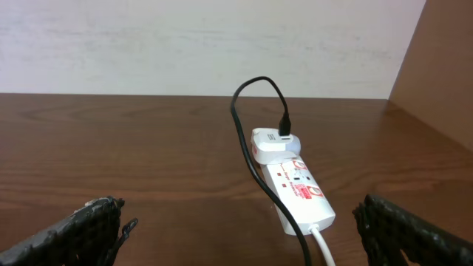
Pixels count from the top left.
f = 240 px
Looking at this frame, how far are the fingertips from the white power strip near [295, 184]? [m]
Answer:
0.246 m
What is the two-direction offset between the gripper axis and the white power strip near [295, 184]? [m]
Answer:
0.082 m to the right; 0.128 m down
